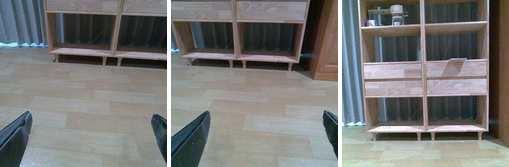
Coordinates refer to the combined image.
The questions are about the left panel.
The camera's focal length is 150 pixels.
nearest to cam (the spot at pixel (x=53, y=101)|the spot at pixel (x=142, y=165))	The spot at pixel (x=142, y=165).
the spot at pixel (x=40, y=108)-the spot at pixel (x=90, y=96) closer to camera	The spot at pixel (x=40, y=108).
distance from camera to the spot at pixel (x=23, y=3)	155 cm.
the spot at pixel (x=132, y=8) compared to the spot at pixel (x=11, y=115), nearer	The spot at pixel (x=11, y=115).
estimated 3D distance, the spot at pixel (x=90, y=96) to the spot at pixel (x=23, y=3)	126 cm.
